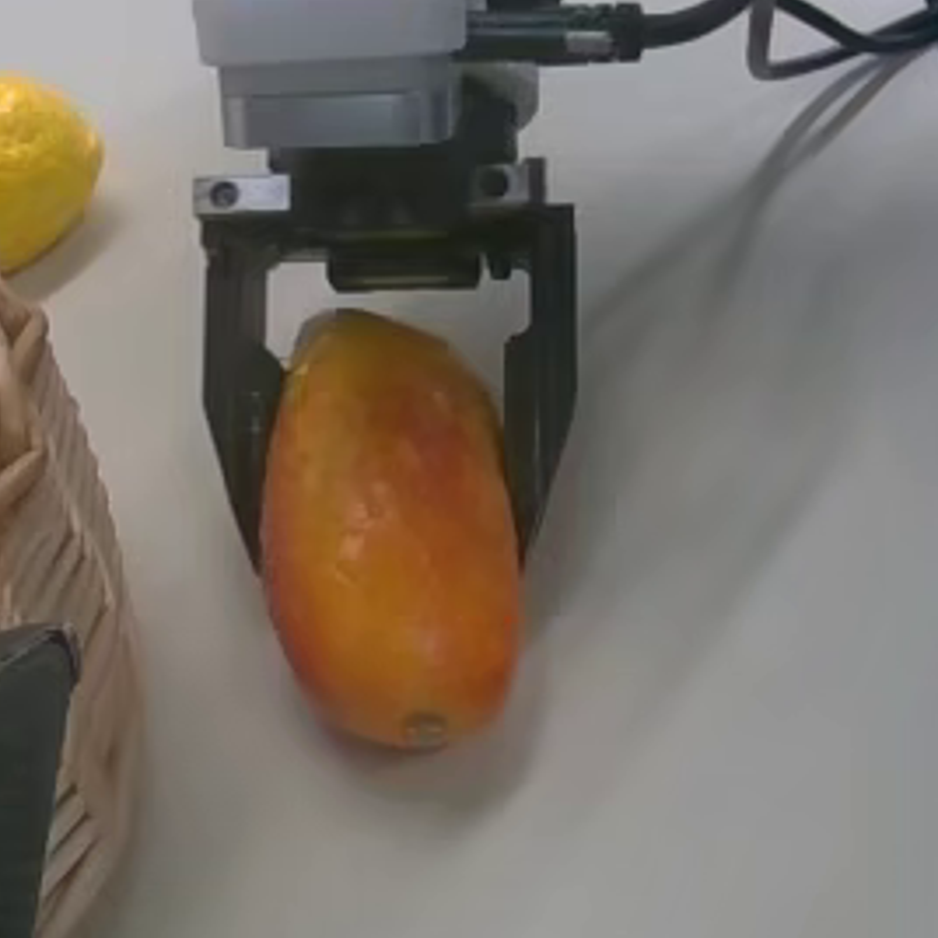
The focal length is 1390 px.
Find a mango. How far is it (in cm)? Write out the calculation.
Pixel: (386, 526)
Edges: (264, 530), (512, 530)
Apparent size = 512 - 264 = 248 px
True size ≈ 5.2 cm
Distance = focal length × true size / apparent size = 1390 × 5.2 / 248 = 29.1 cm
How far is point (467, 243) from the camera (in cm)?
29.6
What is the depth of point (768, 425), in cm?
35.2
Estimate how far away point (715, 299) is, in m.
0.381
